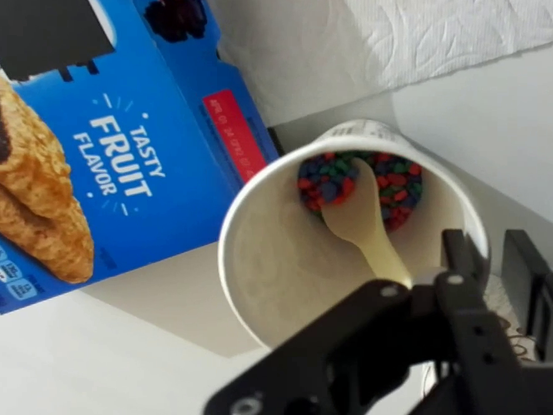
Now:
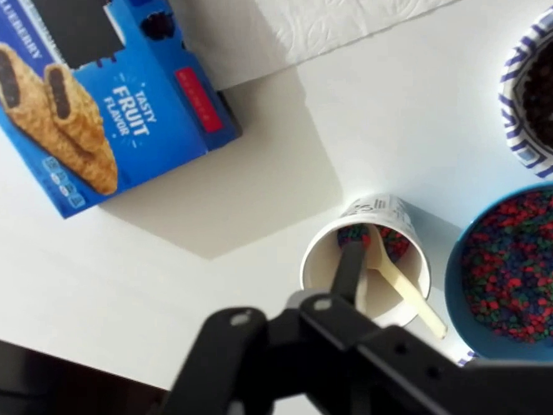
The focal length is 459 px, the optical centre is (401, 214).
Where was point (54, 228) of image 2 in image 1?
out of view
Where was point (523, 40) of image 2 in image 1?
out of view
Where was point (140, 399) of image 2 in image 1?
hidden
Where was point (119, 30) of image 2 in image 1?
[106, 20]
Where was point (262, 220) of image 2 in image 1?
hidden
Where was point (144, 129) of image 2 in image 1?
[144, 187]
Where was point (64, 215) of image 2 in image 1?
[1, 310]
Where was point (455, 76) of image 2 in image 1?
out of view
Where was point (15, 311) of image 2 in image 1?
out of view
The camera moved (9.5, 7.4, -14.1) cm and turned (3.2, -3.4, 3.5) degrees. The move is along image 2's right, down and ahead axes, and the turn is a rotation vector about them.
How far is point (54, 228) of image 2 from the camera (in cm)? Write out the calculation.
Same point in image 1: out of view, so can't triangulate
Depth ≈ 43.5 cm
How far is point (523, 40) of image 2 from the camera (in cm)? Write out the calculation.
Same point in image 1: out of view, so can't triangulate
Depth ≈ 34.9 cm
